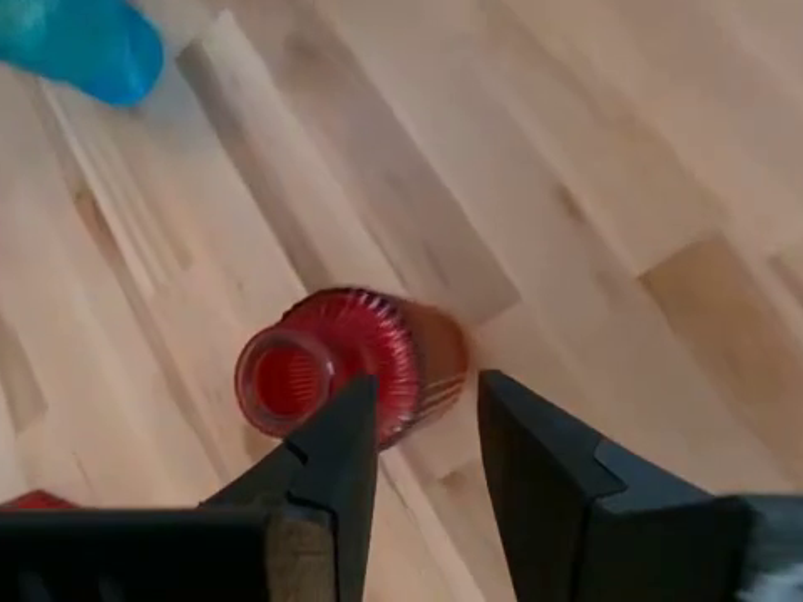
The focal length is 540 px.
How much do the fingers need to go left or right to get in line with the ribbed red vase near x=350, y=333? 2 cm to the left
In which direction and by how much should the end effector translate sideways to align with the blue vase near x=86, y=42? 16 cm to the left
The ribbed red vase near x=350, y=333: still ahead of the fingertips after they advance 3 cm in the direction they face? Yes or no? Yes
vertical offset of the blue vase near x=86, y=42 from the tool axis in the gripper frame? 8 cm up
